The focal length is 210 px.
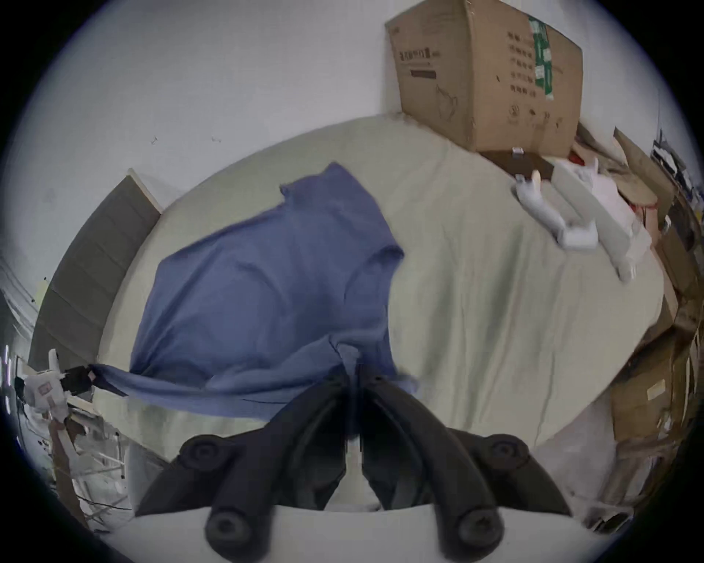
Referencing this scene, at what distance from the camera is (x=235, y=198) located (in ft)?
1.842

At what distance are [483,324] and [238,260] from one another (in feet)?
1.372

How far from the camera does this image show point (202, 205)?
0.641 m

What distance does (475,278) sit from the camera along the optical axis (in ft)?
0.826

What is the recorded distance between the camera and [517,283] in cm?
23.2

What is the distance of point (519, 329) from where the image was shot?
0.200m

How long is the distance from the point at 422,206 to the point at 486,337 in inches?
9.68

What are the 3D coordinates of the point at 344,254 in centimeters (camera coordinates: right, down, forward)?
(-1.1, -4.1, 31.2)

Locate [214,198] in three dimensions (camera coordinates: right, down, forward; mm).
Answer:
(-521, -318, 638)

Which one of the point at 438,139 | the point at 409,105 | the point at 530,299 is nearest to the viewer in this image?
the point at 530,299

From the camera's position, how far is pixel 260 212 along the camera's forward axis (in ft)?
1.496

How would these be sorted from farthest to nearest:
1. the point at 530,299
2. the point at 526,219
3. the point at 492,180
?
the point at 492,180
the point at 526,219
the point at 530,299

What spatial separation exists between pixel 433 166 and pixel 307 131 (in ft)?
2.404

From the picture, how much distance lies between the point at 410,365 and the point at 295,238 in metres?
0.279

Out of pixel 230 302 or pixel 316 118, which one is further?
pixel 316 118

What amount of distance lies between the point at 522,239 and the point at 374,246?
25.4 cm

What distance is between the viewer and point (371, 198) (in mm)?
379

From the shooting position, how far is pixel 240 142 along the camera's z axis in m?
0.786

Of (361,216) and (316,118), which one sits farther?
(316,118)

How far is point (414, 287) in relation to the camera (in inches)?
10.43

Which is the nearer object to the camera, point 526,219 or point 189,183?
point 526,219

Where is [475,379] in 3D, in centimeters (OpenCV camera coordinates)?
(13.5, 10.6, 18.7)

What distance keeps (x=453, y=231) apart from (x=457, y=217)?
0.039 m
